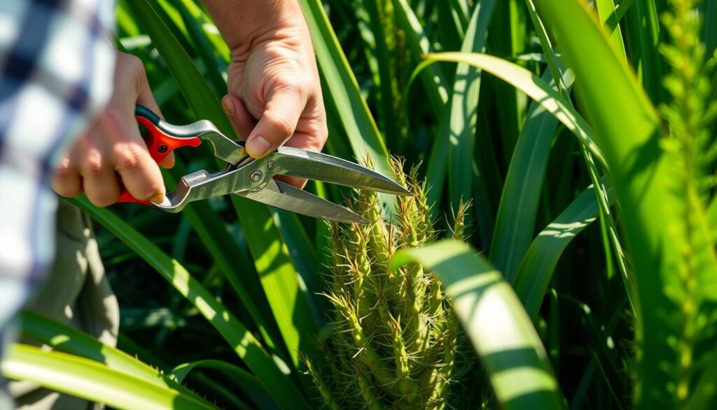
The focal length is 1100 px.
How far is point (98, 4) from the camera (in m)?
0.593
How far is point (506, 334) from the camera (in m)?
0.619
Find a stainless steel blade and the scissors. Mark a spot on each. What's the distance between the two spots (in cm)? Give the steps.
Stainless steel blade: at (332, 171), depth ≈ 84.7 cm
Scissors: at (255, 172), depth ≈ 84.5 cm
Difference in the image plane ≈ 5.9 cm
Depth difference = 84.7 − 84.5 = 0.2 cm
Distance = √(difference in the image plane² + depth difference²) = √(5.9² + 0.2²) = 5.9 cm
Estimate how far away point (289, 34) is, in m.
0.909
